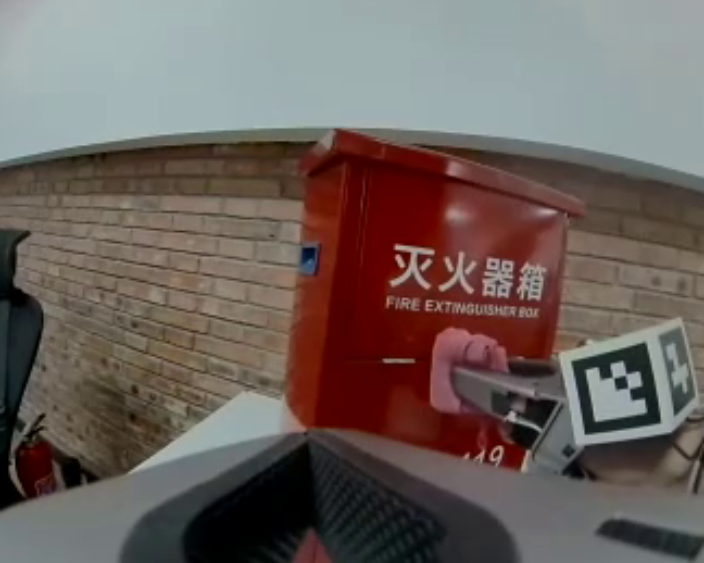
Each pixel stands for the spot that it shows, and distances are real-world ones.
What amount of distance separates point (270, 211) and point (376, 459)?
820 mm

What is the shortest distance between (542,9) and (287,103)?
2.013ft

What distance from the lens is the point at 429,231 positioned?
0.338 metres

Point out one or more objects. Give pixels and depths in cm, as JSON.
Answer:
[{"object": "cloth", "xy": [466, 361], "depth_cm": 30.7}, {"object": "box", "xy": [426, 285], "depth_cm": 34.5}]

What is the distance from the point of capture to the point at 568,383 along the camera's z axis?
7.98 inches

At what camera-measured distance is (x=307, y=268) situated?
0.393 m

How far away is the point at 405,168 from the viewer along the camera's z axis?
0.317 m

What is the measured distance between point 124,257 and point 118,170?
317 mm

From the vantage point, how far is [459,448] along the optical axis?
38.9cm

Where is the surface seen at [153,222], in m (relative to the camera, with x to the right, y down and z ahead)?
(-0.631, -0.188, 0.921)

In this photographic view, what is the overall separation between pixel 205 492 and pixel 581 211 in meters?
0.501

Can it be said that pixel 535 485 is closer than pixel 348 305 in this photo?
Yes

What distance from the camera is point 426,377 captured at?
359 millimetres

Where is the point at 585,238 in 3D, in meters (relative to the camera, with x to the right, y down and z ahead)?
(0.556, -0.098, 0.709)

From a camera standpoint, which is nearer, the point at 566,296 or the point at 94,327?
the point at 566,296

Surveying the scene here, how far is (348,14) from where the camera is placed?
632mm

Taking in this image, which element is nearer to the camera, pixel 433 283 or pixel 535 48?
pixel 433 283

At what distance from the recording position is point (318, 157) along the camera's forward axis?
34.9 cm
